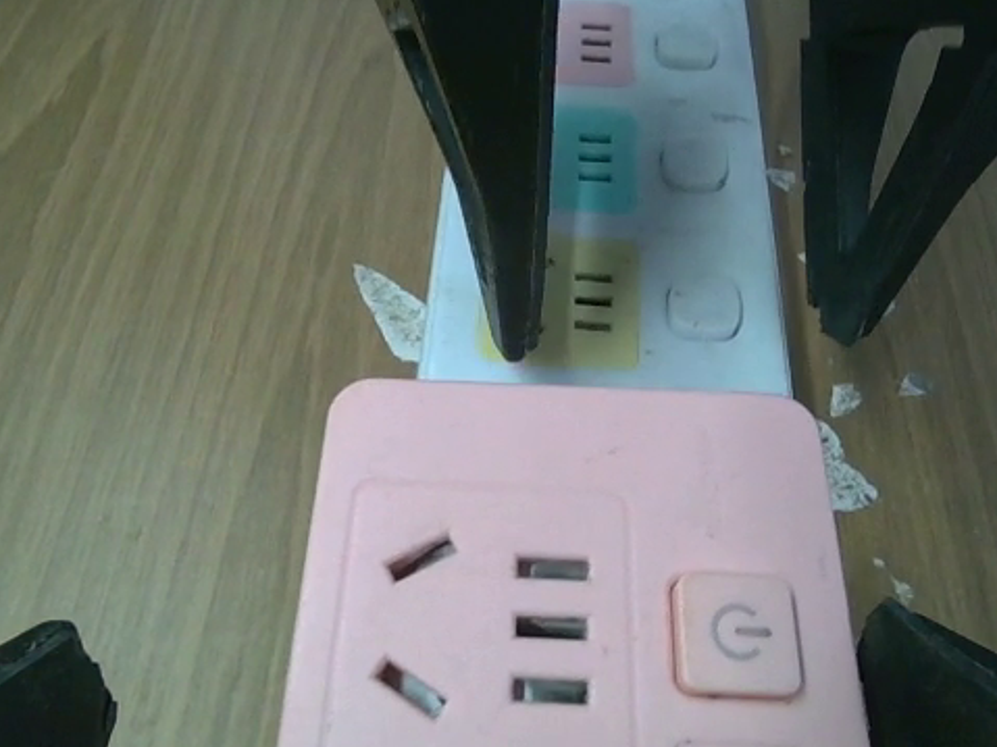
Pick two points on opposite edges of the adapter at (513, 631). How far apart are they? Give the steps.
Physical size ≈ 5.8 cm
Opposite edges: (296, 631), (850, 631)
Size in the image = 850 − 296 = 554 px
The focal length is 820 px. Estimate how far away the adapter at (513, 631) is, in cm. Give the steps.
Distance from the camera = focal length × physical size ÷ size in the image = 820 × 5.8 ÷ 554 = 8.6 cm
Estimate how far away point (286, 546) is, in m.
0.181
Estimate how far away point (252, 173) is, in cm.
23.3
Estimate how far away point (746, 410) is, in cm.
9.7
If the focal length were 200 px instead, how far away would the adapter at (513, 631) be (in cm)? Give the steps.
Distance from the camera = focal length × physical size ÷ size in the image = 200 × 5.8 ÷ 554 = 2.1 cm
